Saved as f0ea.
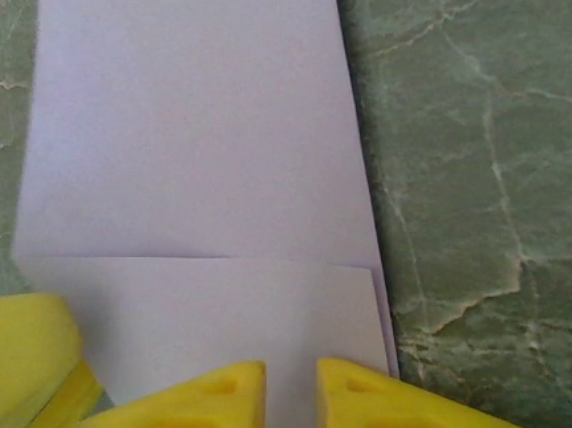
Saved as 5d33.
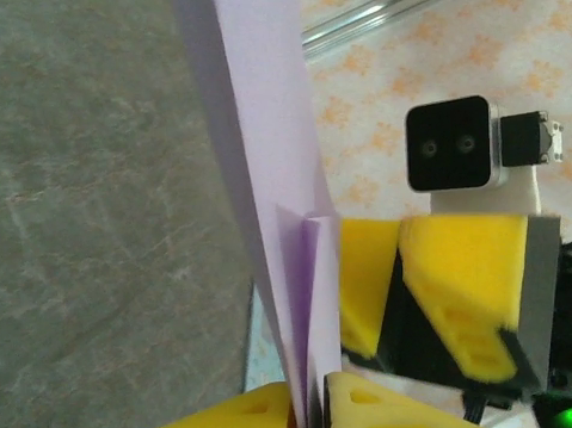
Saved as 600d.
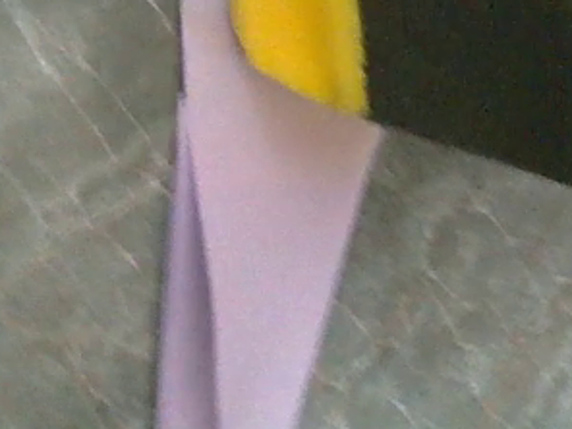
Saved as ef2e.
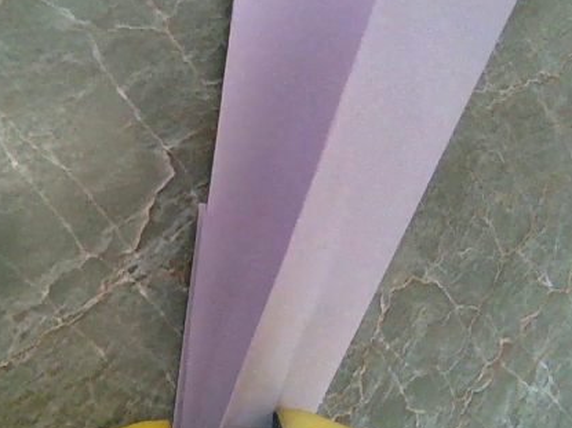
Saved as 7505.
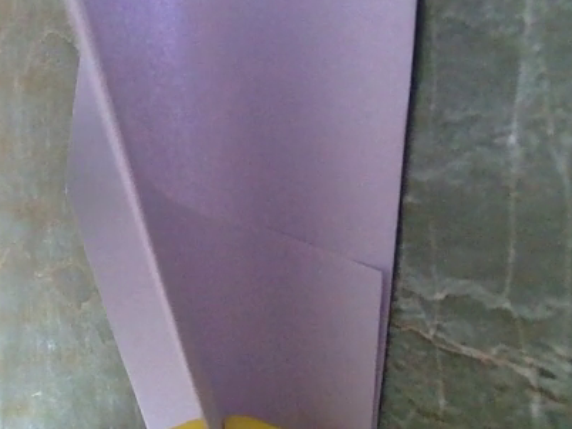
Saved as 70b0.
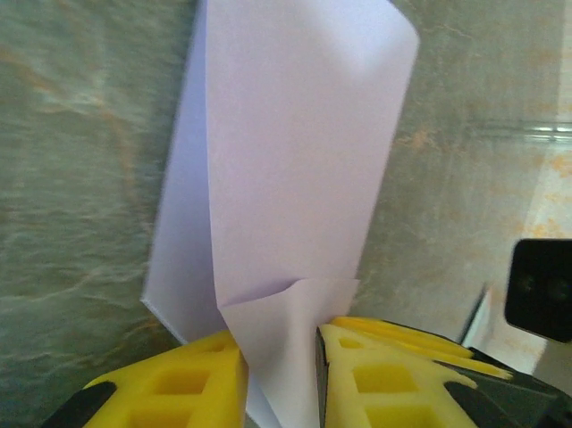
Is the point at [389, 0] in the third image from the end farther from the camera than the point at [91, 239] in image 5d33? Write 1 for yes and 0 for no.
0
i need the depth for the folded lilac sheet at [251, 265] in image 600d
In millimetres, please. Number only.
137
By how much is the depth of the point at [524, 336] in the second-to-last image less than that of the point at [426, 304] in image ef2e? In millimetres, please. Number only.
68
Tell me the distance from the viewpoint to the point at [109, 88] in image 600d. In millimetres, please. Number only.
127
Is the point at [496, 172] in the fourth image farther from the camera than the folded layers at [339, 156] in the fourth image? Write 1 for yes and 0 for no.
1
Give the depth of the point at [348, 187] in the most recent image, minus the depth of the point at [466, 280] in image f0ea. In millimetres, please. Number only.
60
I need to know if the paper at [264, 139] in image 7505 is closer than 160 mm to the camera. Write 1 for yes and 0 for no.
1
